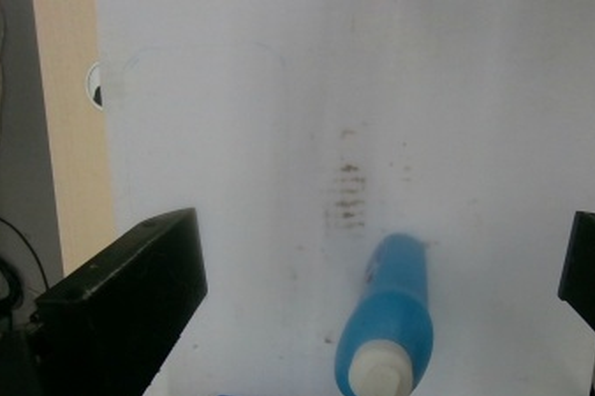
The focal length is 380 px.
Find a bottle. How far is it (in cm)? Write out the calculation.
Position in the image: (388, 337)
Opposite edges: (356, 309), (432, 338)
Apparent size = √((432 − 356)² + (338 − 309)²) = 81 px
Actual size ≈ 4.5 cm
Distance = focal length × actual size ÷ apparent size = 380 × 4.5 ÷ 81 = 21.1 cm
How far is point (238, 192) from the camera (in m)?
0.39
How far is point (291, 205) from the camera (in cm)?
38.3
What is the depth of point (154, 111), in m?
0.39
